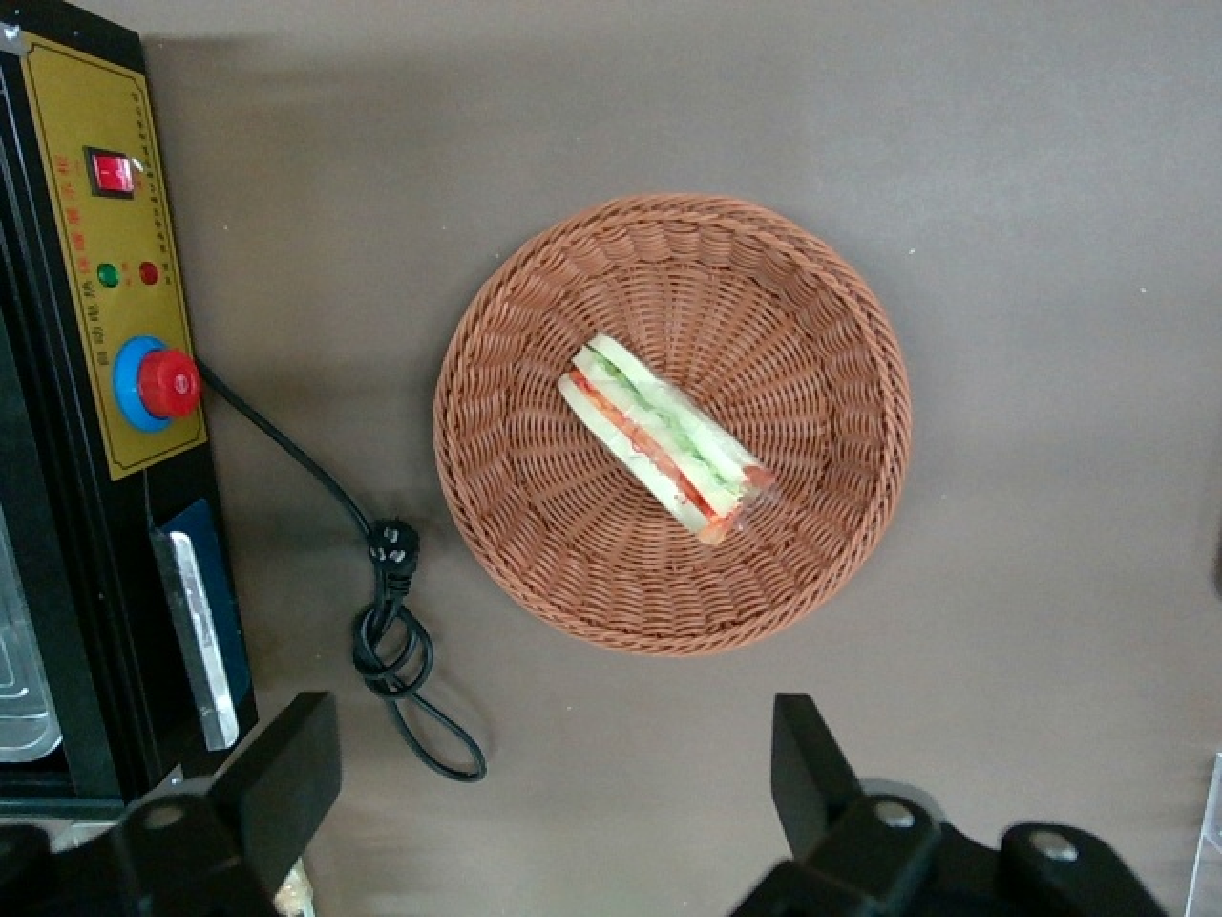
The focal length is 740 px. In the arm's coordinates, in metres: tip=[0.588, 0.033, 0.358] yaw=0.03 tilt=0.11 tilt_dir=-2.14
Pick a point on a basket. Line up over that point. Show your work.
Basket: pixel (497, 497)
Going straight down, the gripper lands at: (620, 438)
Offset right in the picture ≈ -0.087 m
Offset up in the picture ≈ -0.052 m
Picture right, in the arm's axes = (cos(yaw), sin(yaw)) = (cos(0.03), sin(0.03)) = (1.000, 0.030)
Picture up, in the arm's axes = (-sin(yaw), cos(yaw)) = (-0.030, 1.000)
Move = offset right × picture right + offset up × picture up = -0.087 × (1.000, 0.030) + (-0.052) × (-0.030, 1.000) = (-0.085, -0.055) m
Goal = tip + move = (0.588, 0.033) + (-0.085, -0.055) = (0.503, -0.022) m
Length of the move = √((-0.085)² + (-0.055)²) = 0.101 m
Lined up before the move (within 0.02 m)? 0.101 ≥ 0.02, so no
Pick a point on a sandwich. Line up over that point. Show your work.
Sandwich: pixel (667, 438)
Going straight down, the gripper lands at: (620, 438)
Offset right in the picture ≈ 0.027 m
Offset up in the picture ≈ 0.003 m
Picture right, in the arm's axes = (cos(yaw), sin(yaw)) = (cos(0.03), sin(0.03)) = (1.000, 0.030)
Picture up, in the arm's axes = (-sin(yaw), cos(yaw)) = (-0.030, 1.000)
Move = offset right × picture right + offset up × picture up = 0.027 × (1.000, 0.030) + 0.003 × (-0.030, 1.000) = (0.027, 0.004) m
Goal = tip + move = (0.588, 0.033) + (0.027, 0.004) = (0.615, 0.037) m
Length of the move = √(0.027² + 0.004²) = 0.027 m
Lined up before the move (within 0.02 m)? 0.027 ≥ 0.02, so no
